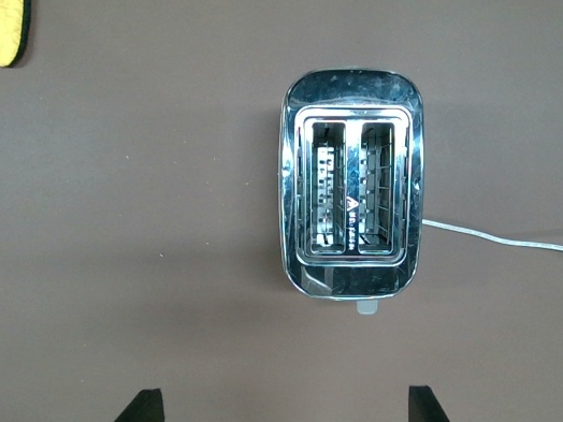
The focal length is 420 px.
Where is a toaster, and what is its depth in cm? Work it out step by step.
Pixel: (350, 185)
Edge pixels: (351, 70), (351, 300)
Size in the image = 300 − 70 = 230 px
True size ≈ 24.5 cm
Distance = focal length × true size / size in the image = 420 × 24.5 / 230 = 44.7 cm
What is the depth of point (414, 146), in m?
0.441
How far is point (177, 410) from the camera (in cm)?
67.5
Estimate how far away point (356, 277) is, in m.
0.456
